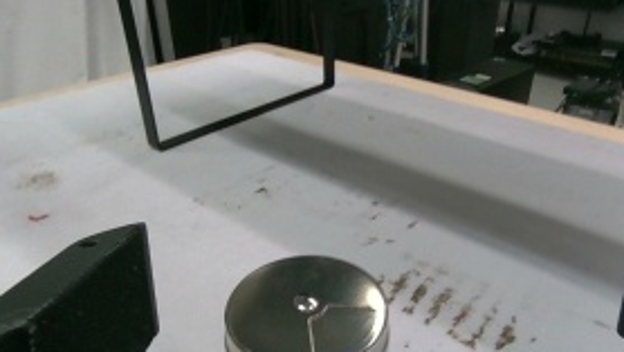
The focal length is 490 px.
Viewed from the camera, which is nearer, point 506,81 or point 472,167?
point 472,167

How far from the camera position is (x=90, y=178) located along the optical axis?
0.350m

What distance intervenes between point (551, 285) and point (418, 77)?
2.440m

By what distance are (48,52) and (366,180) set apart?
5.310 feet

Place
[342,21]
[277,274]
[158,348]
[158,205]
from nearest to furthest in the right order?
1. [277,274]
2. [158,348]
3. [158,205]
4. [342,21]

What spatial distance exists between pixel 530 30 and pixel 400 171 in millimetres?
3297

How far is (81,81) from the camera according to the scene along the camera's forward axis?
1714 mm

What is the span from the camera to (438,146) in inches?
15.20

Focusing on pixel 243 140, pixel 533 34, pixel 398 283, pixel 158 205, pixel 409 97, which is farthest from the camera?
pixel 533 34

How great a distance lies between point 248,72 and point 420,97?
0.200m

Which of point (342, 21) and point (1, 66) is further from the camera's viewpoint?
point (342, 21)

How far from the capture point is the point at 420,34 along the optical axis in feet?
7.950

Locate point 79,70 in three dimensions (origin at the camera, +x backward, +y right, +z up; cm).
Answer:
(-170.3, -77.5, 35.0)

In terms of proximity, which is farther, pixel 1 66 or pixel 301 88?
pixel 1 66

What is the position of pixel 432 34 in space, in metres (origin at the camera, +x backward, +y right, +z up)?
(-2.500, 0.615, 0.717)

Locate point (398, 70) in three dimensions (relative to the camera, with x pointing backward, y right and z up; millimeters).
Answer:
(-2425, 430, 518)

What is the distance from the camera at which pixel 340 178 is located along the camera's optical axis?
0.343 metres

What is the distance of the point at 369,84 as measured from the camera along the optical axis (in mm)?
528

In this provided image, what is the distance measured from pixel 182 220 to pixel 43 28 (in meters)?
1.596

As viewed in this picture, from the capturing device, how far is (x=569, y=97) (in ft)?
4.925

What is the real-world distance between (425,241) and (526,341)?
8.3cm

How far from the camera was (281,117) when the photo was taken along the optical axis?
44.6 centimetres

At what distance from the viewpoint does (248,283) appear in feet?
0.420
